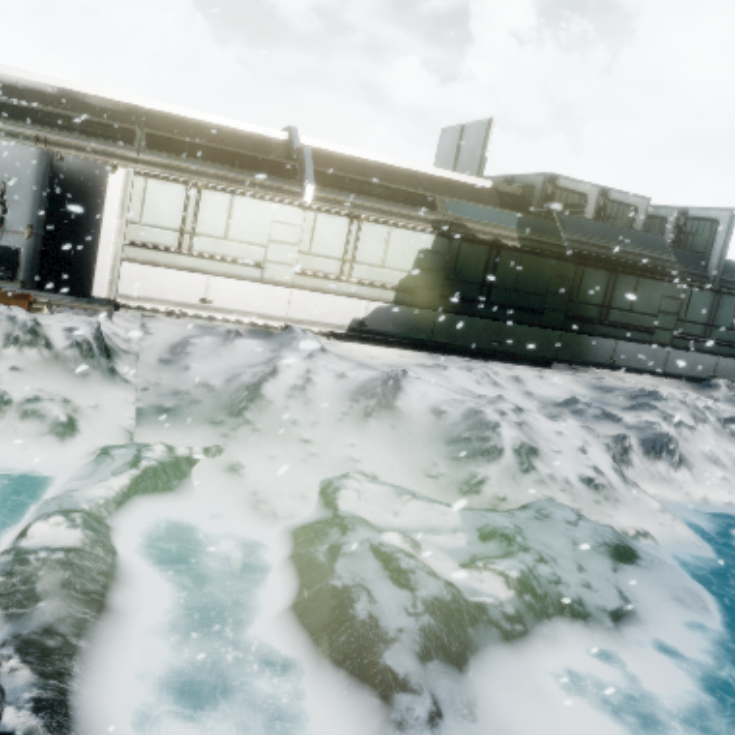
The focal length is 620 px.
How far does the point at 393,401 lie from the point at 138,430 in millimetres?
4081

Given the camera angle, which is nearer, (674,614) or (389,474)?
(674,614)

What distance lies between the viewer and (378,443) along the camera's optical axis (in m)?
9.54

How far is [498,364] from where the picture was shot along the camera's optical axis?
51.2 ft

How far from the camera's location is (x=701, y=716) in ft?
19.9

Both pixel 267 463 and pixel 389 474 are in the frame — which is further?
pixel 389 474

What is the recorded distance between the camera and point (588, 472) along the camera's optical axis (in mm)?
9998

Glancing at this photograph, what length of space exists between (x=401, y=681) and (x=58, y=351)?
684 cm

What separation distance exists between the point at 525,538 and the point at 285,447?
10.9ft

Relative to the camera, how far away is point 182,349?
35.4 ft

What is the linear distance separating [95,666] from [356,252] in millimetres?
10516

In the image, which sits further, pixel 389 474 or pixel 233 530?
pixel 389 474

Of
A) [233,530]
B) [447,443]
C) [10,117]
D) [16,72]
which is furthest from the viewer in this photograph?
[10,117]

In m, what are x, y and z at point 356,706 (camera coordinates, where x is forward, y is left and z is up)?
(4.83, 0.10, -2.48)

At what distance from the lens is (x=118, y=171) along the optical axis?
1169 cm

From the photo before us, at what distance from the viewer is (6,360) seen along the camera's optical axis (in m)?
8.40

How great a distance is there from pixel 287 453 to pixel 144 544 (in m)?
2.58

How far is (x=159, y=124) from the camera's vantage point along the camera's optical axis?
13704 mm

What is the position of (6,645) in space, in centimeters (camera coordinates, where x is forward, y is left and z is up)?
(434, 254, -193)

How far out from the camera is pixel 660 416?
13.0 m

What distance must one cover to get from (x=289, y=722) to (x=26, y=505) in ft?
12.7

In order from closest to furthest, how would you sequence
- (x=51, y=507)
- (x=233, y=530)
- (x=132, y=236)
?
(x=51, y=507) < (x=233, y=530) < (x=132, y=236)

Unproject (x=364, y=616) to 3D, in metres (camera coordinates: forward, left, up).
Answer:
(5.36, 0.05, -2.03)
